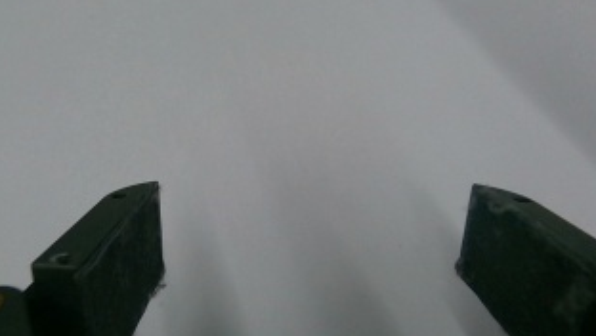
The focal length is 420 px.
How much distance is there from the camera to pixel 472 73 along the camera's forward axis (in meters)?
0.19

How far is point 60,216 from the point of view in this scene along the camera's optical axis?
0.445 ft

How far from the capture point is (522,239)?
8.2 centimetres

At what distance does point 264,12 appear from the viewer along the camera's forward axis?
207mm

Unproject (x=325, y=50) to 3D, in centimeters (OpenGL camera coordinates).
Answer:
(1.2, 5.4, -19.2)

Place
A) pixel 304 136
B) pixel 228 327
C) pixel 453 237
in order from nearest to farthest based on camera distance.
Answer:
pixel 228 327, pixel 453 237, pixel 304 136

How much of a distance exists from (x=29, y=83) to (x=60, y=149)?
4.4cm

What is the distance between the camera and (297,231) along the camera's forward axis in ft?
0.45

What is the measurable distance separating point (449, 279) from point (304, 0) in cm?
15.3

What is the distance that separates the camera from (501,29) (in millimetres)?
207

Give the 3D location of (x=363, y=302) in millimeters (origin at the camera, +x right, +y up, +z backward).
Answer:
(19, -40, -125)

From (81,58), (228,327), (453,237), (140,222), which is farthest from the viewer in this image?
(81,58)

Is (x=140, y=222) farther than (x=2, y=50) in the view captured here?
No

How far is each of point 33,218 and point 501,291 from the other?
5.52 inches

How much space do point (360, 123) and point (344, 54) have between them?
4.2 cm

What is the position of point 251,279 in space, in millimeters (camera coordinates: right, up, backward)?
(-15, -35, -127)

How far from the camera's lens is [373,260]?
13.3 cm

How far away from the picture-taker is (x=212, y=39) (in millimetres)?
193

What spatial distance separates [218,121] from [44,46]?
0.10 meters

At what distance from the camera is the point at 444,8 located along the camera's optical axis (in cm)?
21.5

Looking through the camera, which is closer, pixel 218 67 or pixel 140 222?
pixel 140 222

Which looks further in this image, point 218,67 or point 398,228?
point 218,67

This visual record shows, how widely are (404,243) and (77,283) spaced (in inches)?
4.03
